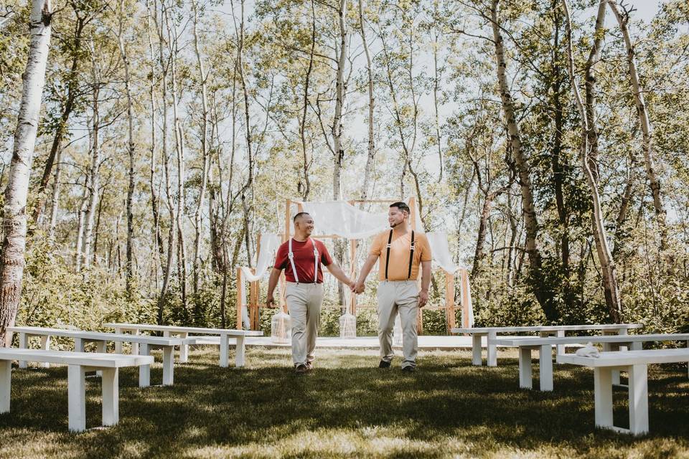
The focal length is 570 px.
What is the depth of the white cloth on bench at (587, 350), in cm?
363.1
